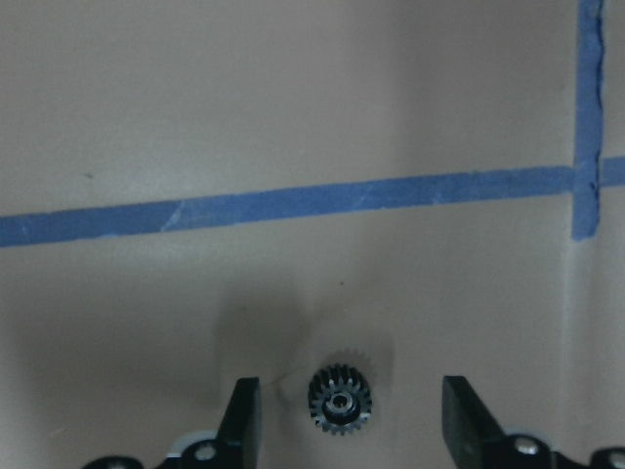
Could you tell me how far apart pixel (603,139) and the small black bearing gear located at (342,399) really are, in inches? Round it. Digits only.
5
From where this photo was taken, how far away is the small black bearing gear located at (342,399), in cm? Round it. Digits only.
16
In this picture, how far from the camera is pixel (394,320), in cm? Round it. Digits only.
16
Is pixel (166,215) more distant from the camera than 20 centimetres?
No
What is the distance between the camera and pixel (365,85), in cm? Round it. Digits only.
14
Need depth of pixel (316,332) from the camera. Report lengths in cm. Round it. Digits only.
16
